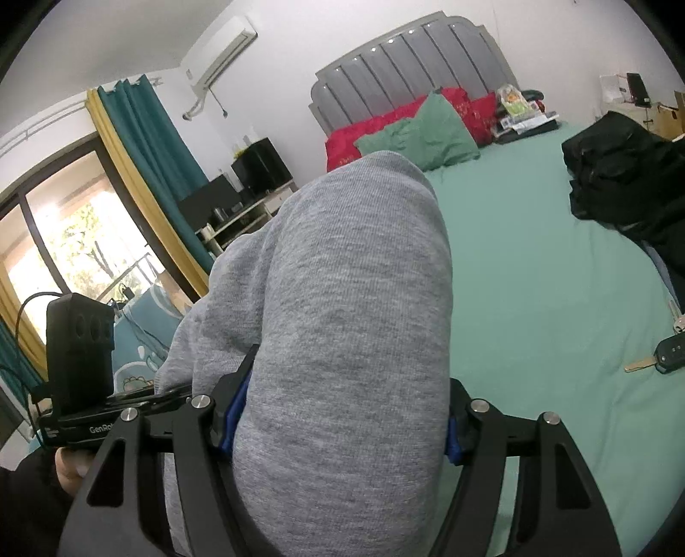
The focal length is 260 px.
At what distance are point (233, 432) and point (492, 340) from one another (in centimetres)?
28.2

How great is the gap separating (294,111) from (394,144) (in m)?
1.075

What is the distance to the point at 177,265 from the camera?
1523 mm

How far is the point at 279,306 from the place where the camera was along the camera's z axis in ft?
0.304

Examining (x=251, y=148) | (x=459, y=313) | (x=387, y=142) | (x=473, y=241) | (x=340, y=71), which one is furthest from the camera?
(x=251, y=148)

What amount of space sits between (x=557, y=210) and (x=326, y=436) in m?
0.549

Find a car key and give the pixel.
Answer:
(668, 355)

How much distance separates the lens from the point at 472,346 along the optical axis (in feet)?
0.895

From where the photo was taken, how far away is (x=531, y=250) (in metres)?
0.331

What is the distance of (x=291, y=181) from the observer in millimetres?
1968

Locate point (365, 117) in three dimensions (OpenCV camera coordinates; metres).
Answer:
(0.177, -1.163, 1.573)

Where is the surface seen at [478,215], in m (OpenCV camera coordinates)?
(0.303, -0.151, 0.512)

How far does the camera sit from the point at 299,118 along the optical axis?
1738mm

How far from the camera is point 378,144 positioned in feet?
3.980

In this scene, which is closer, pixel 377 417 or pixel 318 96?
pixel 377 417

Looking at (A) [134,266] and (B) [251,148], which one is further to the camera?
(A) [134,266]

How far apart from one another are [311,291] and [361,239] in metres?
0.025

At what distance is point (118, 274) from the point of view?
2266 mm
